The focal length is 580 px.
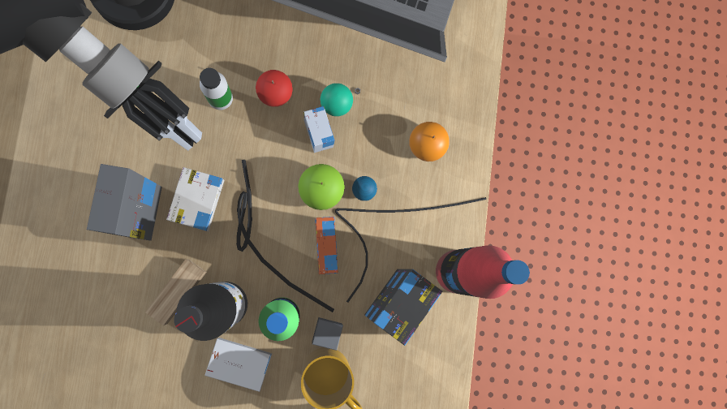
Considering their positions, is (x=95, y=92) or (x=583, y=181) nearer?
(x=95, y=92)

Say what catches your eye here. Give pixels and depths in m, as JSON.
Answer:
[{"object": "box", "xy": [403, 303], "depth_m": 0.847}, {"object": "bottle", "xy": [279, 319], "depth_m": 0.837}, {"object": "ball", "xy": [364, 188], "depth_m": 0.975}]

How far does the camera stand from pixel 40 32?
667 mm

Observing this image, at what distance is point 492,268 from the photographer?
77.1cm

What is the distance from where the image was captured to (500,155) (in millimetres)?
1915

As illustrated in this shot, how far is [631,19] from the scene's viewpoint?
2012 millimetres

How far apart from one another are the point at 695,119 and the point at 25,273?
2.025 metres

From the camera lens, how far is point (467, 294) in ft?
2.887

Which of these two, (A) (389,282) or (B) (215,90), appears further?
(A) (389,282)

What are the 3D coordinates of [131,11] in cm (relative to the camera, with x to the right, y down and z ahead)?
(-39.1, -32.4, 98.0)

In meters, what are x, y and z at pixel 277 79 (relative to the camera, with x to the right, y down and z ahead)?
(-0.144, -0.209, 0.969)

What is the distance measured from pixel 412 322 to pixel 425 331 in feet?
0.544

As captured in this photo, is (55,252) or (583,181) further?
(583,181)

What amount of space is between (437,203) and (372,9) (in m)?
0.356

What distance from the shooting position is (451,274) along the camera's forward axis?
0.901m

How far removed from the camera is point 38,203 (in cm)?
96.6

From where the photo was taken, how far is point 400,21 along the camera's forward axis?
994 mm

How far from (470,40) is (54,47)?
0.688 metres
